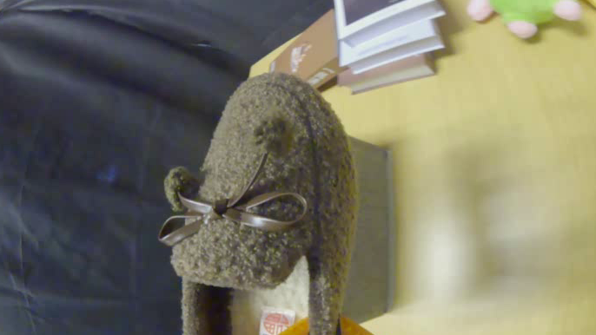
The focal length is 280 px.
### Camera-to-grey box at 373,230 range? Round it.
Looks like 0.36 m.

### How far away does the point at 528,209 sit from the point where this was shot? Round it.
0.25 m.

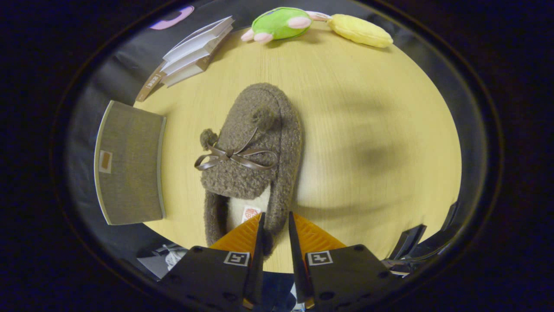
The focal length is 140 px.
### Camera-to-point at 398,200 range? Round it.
Looks like 0.15 m.

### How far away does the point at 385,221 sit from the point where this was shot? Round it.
0.15 m.

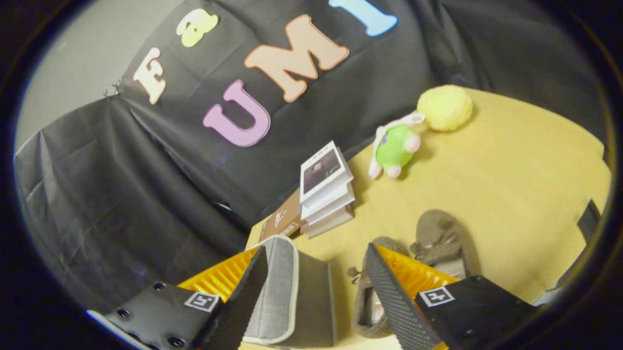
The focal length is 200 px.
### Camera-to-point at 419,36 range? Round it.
Looks like 0.57 m.

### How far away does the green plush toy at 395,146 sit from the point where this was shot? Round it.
0.47 m.

